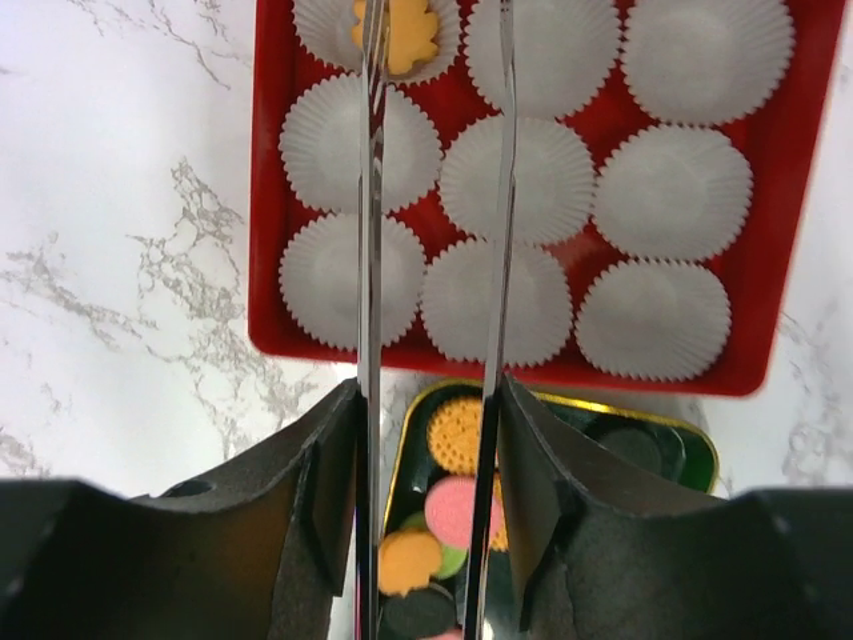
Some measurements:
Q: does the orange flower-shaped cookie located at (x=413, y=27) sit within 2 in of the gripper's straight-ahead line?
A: Yes.
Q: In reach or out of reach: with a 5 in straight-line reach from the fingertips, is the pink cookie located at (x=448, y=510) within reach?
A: No.
